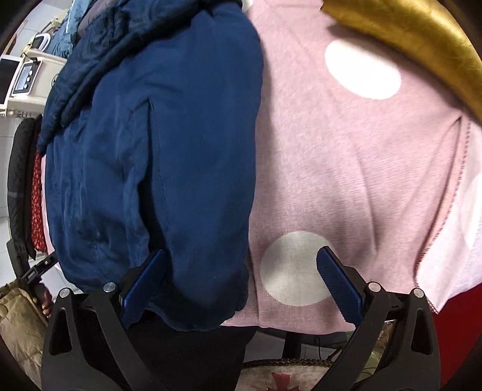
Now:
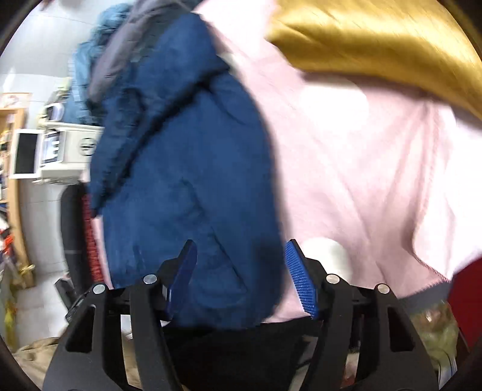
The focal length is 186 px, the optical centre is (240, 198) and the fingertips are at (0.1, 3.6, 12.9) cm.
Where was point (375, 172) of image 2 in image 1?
[400, 159]
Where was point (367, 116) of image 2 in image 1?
[397, 94]
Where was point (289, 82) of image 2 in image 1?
[309, 30]
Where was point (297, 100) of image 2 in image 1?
[315, 48]
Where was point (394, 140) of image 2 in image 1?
[425, 131]
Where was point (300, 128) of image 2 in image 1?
[312, 76]
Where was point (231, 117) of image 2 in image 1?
[229, 42]
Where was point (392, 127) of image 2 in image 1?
[424, 118]
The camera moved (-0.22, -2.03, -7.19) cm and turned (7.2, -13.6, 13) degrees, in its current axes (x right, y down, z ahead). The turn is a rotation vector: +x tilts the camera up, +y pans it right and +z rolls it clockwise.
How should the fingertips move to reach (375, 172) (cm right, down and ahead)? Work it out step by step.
In image 1: (400, 159)
Lens distortion: too large to triangulate
Estimated depth ≈ 14.2 cm
Right of the camera ≈ 12.9 cm
Down from the camera ≈ -2.5 cm
From the fingertips = (right, down, depth) - fingertips = (12.9, -2.5, 14.2) - (0.1, 3.6, 12.9) = (12.8, -6.1, 1.3) cm
Between the fingers? no
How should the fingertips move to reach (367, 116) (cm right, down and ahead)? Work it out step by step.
In image 1: (397, 94)
Lens distortion: too large to triangulate
Estimated depth ≈ 14.4 cm
Right of the camera ≈ 13.0 cm
Down from the camera ≈ -8.4 cm
From the fingertips = (right, down, depth) - fingertips = (13.0, -8.4, 14.4) - (0.1, 3.6, 12.9) = (12.9, -12.0, 1.5) cm
Between the fingers? no
